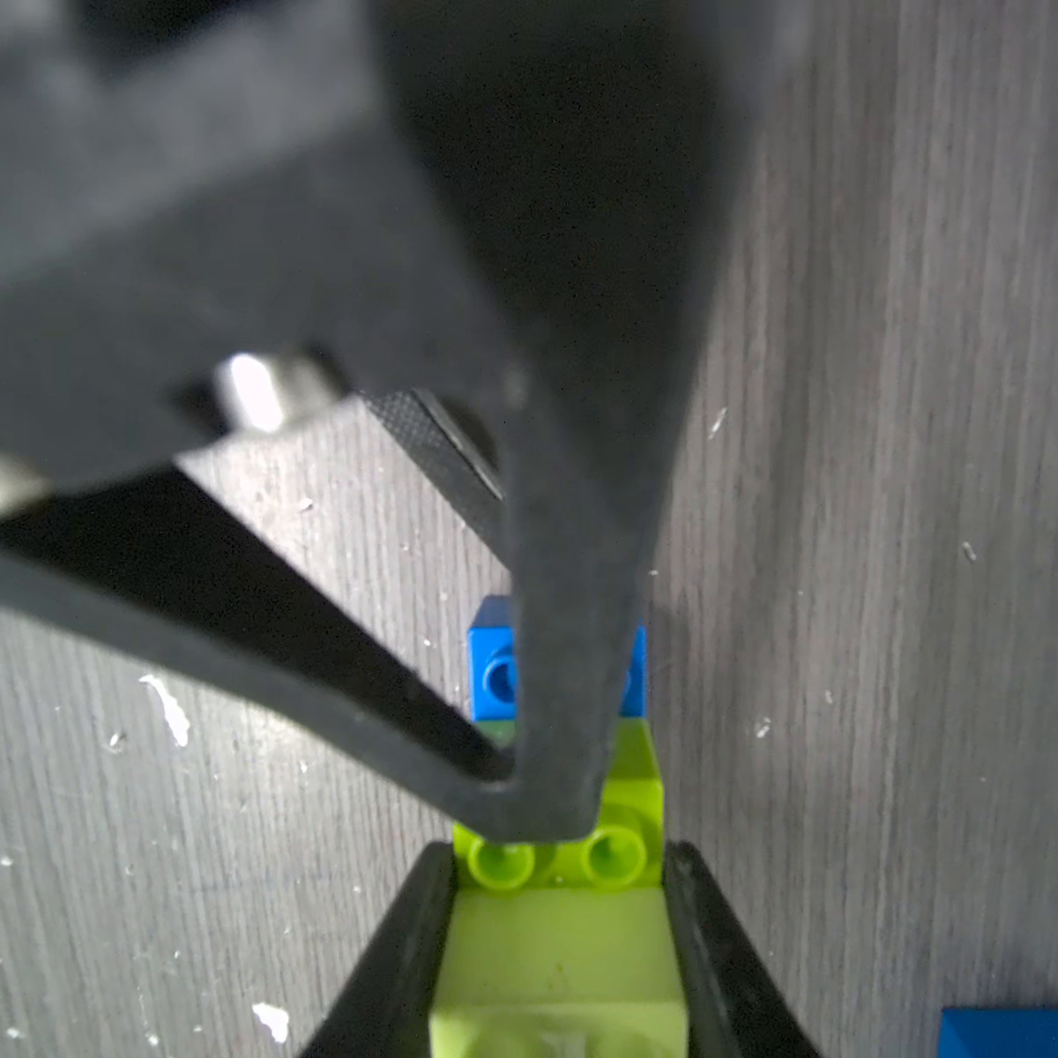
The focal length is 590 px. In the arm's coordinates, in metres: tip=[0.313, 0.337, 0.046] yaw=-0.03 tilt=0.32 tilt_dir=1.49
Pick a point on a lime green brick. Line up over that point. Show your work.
Lime green brick: pixel (562, 979)
Where the gripper would land: (582, 871)
Gap right in the picture: about -0.003 m
Gap up in the picture: about 0.000 m
Picture right, in the arm's axes = (cos(yaw), sin(yaw)) = (cos(-0.03), sin(-0.03)) = (1.000, -0.030)
Picture up, in the arm's axes = (-sin(yaw), cos(yaw)) = (0.030, 1.000)
Move = gap right * picture right + gap up * picture up = -0.003 * (1.000, -0.030) + 0.000 * (0.030, 1.000) = (-0.003, 0.000) m
Goal = tip + move = (0.313, 0.337) + (-0.003, 0.000) = (0.310, 0.337) m
Length of the move = sqrt((-0.003)^2 + 0.000^2) = 0.003 m
Lined up before moving (within 0.02 m)? 0.003 < 0.02, so yes
